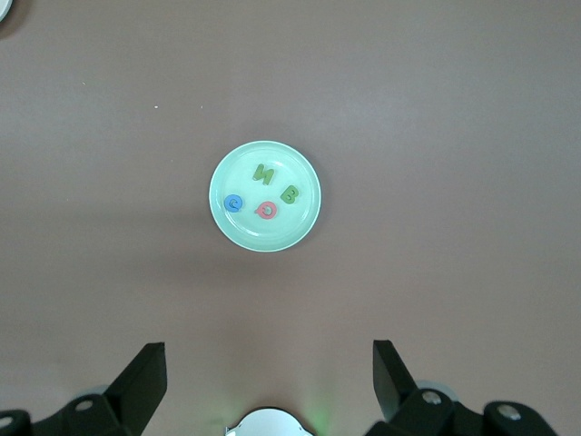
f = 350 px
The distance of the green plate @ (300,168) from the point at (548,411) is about 0.706 m.
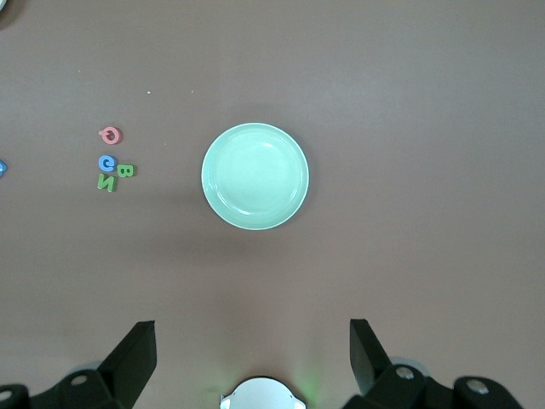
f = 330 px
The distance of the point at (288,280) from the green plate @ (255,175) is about 0.225 m.
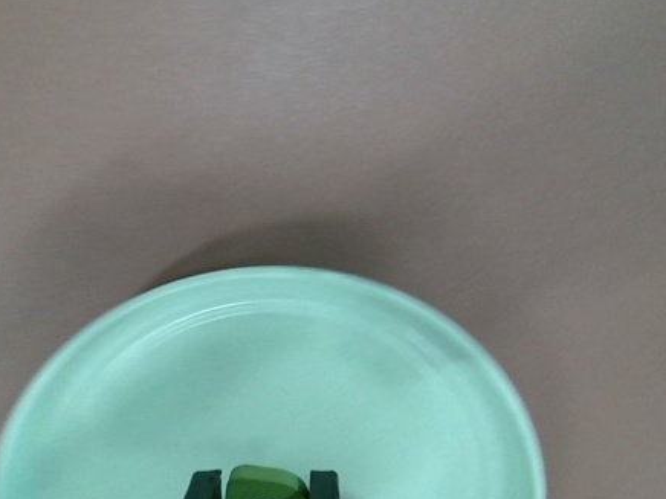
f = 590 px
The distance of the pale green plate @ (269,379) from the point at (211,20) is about 0.125 m.
